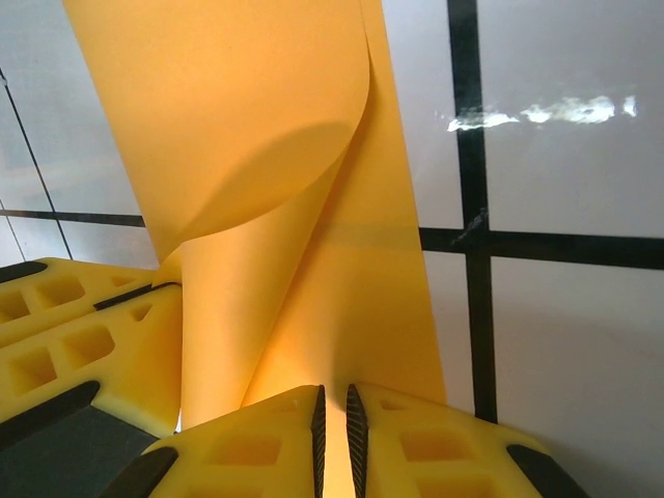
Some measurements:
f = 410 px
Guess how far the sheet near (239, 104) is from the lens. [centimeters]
8.4 centimeters.
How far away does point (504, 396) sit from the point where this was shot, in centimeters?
6.8 centimeters.
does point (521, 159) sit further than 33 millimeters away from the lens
Yes.
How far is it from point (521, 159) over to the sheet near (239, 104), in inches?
2.2 inches.
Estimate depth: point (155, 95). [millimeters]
103 millimeters.
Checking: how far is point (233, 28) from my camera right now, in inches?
3.1 inches.
